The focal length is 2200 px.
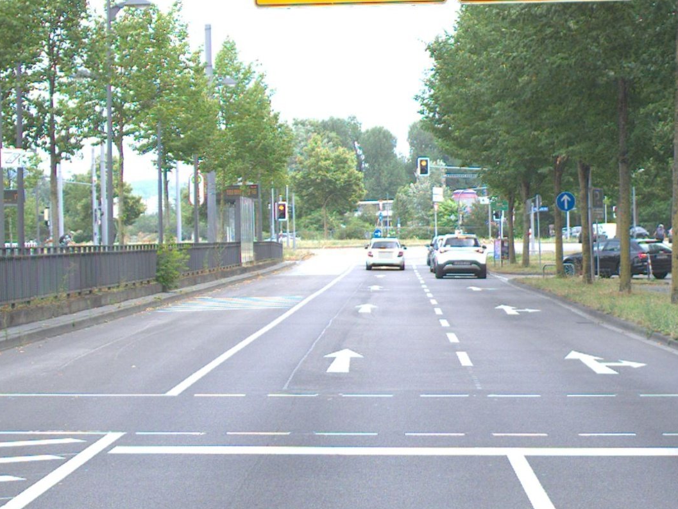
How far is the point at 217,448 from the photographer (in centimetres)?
1566

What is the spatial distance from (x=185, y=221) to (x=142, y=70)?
10.8 meters

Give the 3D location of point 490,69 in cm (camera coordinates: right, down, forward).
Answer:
(355, -430, 5140)

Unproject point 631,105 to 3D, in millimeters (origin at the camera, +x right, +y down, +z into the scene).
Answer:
(7023, -3544, 52662)

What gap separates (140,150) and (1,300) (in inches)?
814

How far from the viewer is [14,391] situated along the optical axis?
20910mm

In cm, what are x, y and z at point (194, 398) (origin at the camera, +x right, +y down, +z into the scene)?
(-133, 132, 2034)

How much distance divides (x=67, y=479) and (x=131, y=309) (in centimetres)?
2659

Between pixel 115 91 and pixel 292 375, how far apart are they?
28216 mm

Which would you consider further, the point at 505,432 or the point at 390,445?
the point at 505,432

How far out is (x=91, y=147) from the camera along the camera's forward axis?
42.6 meters

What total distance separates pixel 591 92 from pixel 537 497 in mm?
39330

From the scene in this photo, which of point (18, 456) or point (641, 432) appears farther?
point (641, 432)

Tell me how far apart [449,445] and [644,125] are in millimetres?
36410

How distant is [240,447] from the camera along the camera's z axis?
51.4 ft

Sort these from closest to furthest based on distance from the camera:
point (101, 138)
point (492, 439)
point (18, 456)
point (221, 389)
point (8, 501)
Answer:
point (8, 501)
point (18, 456)
point (492, 439)
point (221, 389)
point (101, 138)

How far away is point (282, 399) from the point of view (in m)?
20.3

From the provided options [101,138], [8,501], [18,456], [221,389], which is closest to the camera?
[8,501]

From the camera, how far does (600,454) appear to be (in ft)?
50.4

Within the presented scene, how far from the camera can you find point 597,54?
1710 inches

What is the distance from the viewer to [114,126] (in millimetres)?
51785

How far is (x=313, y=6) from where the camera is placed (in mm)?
36685

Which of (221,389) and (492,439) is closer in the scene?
(492,439)
